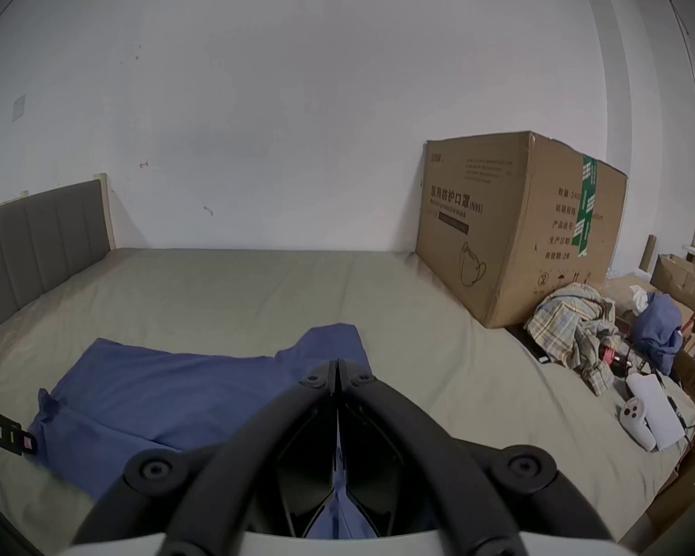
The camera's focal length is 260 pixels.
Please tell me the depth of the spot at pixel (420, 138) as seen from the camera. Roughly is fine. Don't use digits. Ninety-six centimetres
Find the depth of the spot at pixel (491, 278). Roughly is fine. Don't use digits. Sixty-two centimetres
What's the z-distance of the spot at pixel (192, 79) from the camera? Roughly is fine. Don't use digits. Seventy-four centimetres
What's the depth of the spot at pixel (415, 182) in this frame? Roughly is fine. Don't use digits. One hundred four centimetres
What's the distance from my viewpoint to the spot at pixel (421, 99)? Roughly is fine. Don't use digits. Eighty-nine centimetres
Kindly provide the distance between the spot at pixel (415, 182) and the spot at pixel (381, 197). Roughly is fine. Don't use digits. Seventeen centimetres
